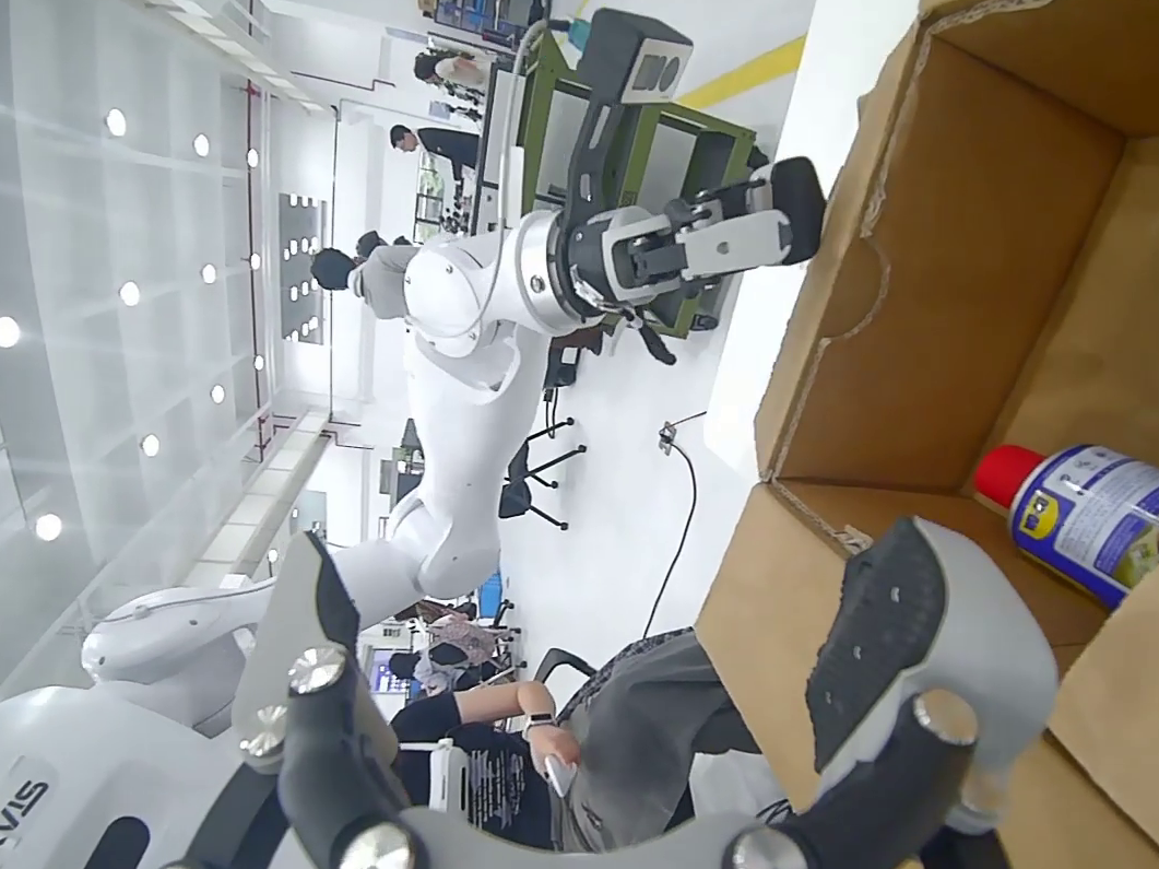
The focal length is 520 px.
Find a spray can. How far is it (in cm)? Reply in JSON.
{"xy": [1094, 514], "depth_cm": 22.0}
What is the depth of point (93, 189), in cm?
369.0
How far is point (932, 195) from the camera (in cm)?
25.2
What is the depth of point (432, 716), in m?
1.168
